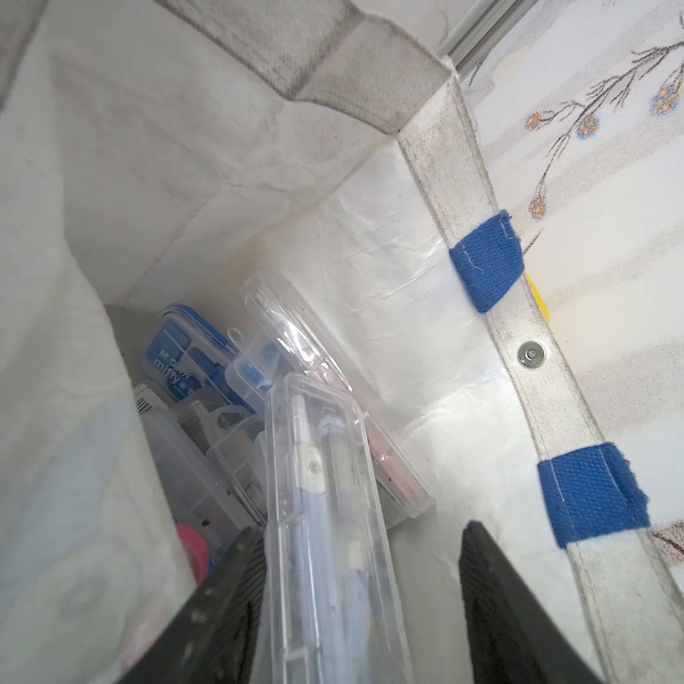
Query: How much farther forward along the approach axis is the canvas bag located at (216, 148) than the fingertips, in millimetres? Just the number.
Result: 74
Query: Sideways move to line up with the canvas bag located at (216, 148), please. Answer in millimetres. Just the number. Count right as positive.
Result: -46
Query: Does pointing the jaws straight at the canvas bag located at (216, 148) require an upward or a downward shift in the gripper camera image?
Result: up
